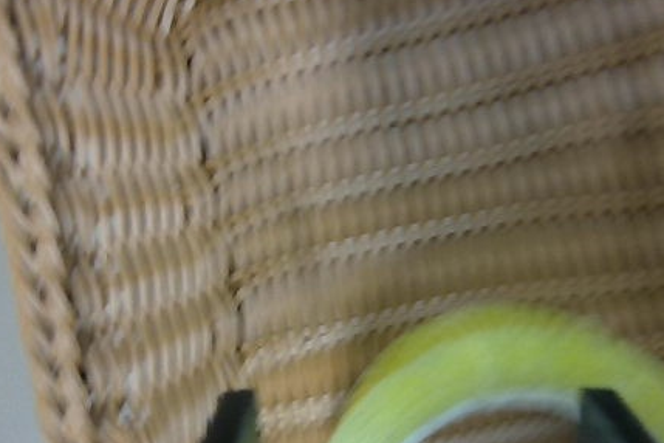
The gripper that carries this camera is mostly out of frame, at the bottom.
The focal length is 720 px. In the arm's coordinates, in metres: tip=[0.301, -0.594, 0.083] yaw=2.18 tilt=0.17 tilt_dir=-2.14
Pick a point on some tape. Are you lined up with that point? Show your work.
Tape: at (479, 360)
Going straight down, the gripper lands at: (419, 416)
Gap right in the image ~ 0.014 m
Gap up in the image ~ 0.012 m
Image right, in the arm's axes = (cos(yaw), sin(yaw)) = (cos(2.18), sin(2.18)) = (-0.572, 0.820)
Image up, in the arm's axes = (-sin(yaw), cos(yaw)) = (-0.820, -0.572)
Move = gap right * image right + gap up * image up = 0.014 * (-0.572, 0.820) + 0.012 * (-0.820, -0.572) = (-0.018, 0.005) m
Goal = tip + move = (0.301, -0.594) + (-0.018, 0.005) = (0.283, -0.589) m
Length of the move = sqrt((-0.018)**2 + 0.005**2) = 0.019 m
Lined up (within 0.02 m)? 0.019 < 0.02, so yes
